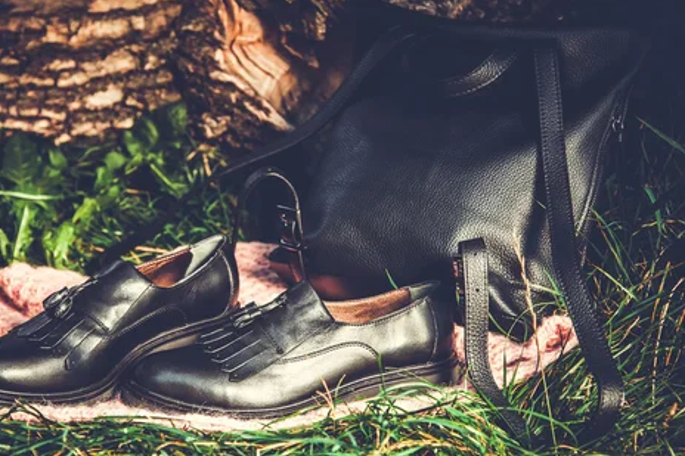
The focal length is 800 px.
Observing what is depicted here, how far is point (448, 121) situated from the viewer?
2.02 metres

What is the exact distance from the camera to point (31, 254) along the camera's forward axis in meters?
2.37

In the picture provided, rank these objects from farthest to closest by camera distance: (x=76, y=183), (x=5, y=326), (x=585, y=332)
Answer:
(x=76, y=183) > (x=5, y=326) > (x=585, y=332)

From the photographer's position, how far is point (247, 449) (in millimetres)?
1607

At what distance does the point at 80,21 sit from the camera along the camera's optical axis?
2.44 meters

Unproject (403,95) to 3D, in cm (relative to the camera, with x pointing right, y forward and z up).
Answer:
(16, 214, 35)

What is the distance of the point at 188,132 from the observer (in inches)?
106

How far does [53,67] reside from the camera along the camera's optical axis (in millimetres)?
2484

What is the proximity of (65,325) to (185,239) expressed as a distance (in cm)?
73

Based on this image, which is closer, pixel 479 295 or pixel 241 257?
pixel 479 295

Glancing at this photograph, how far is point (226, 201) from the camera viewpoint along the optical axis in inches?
100

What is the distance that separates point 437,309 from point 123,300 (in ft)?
2.31

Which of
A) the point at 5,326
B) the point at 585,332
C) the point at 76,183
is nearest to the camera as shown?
the point at 585,332

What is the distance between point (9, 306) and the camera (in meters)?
2.11

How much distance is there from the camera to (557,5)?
7.41ft

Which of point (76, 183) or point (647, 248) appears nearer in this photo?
point (647, 248)

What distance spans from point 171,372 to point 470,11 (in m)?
1.28

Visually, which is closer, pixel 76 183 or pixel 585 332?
pixel 585 332

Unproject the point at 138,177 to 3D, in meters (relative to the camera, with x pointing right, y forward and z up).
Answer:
(-0.68, 2.63, 0.17)

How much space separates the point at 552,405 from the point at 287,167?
1117 millimetres

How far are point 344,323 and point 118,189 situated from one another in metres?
1.11

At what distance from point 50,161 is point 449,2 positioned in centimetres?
133

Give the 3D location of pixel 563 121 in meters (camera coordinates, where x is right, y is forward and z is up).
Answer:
(0.51, 1.90, 0.25)
